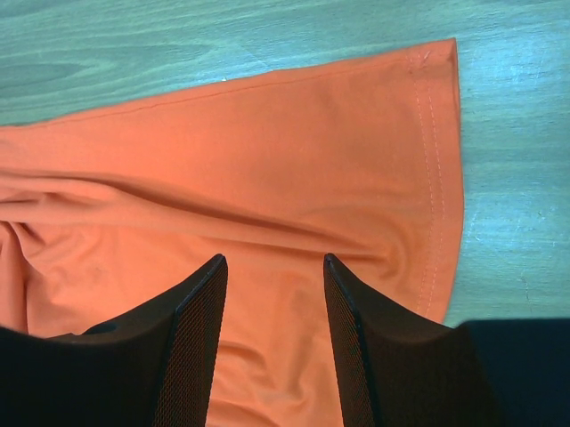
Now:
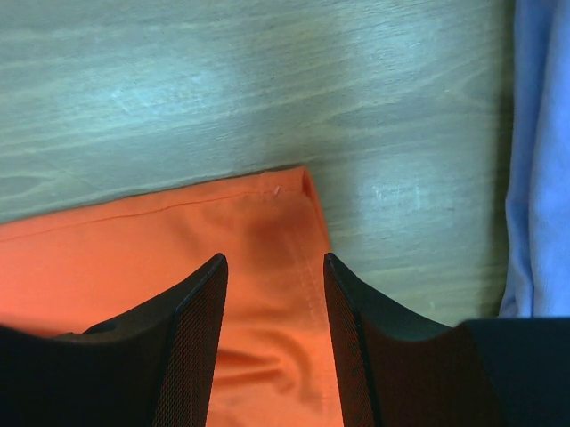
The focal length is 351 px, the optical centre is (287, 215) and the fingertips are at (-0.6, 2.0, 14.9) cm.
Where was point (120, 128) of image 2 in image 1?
[292, 0]
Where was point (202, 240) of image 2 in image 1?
[342, 111]
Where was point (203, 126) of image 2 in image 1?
out of view
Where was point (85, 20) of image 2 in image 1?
out of view
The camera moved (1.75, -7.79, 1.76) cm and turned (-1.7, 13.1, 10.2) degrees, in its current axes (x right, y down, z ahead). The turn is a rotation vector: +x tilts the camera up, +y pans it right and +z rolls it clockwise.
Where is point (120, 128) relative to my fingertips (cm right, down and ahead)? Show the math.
Same point in image 1: (292, 0)
Lens distortion: small
Corrected for the turn = (292, 0) rotated by (1.7, -13.1, -10.2) degrees = (168, -13)
Parallax in y = -13 - 128 = -141 px
Pixels from centre = -13 - 215 = -228 px
Depth = (focal length * move down - pixels from centre * move ahead) / parallax = (351 * (-7.79) - (-228) * 1.76) / (-141) = (-2734.29 - (-401.28)) / (-141) = -2333.01 / (-141) = 16.5 cm
Right of the camera = (x - centre x) * depth / focal length = (120 - 287) * 16.5 / 351 = -7.9 cm
Down from the camera = (y - centre y) * depth / focal length = (128 - 215) * 16.5 / 351 = -4.1 cm
Offset = (right, down, depth) - fingertips = (-7.9, -4.1, 16.5) - (-0.6, 2.0, 14.9) = (-7.3, -6.1, 1.6) cm
Between the fingers? no
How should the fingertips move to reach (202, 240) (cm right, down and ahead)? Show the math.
Same point in image 1: (342, 111)
Lens distortion: small
Corrected for the turn = (342, 111) rotated by (1.7, -13.1, -10.2) degrees = (241, 99)
Parallax in y = 99 - 240 = -141 px
Pixels from centre = 99 - 215 = -116 px
Depth = (focal length * move down - pixels from centre * move ahead) / parallax = (351 * (-7.79) - (-116) * 1.76) / (-141) = (-2734.29 - (-204.16)) / (-141) = -2530.13 / (-141) = 17.9 cm
Right of the camera = (x - centre x) * depth / focal length = (202 - 287) * 17.9 / 351 = -4.3 cm
Down from the camera = (y - centre y) * depth / focal length = (240 - 215) * 17.9 / 351 = 1.3 cm
Offset = (right, down, depth) - fingertips = (-4.3, 1.3, 17.9) - (-0.6, 2.0, 14.9) = (-3.7, -0.7, 3.0) cm
Between the fingers? no
